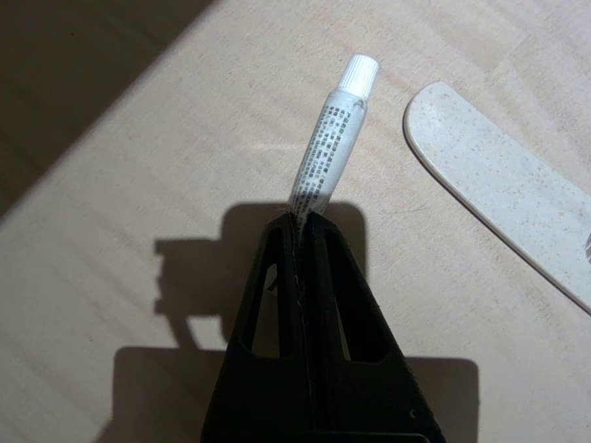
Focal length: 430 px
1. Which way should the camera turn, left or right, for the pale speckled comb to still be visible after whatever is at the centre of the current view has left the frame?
Right
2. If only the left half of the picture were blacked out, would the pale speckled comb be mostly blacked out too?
No
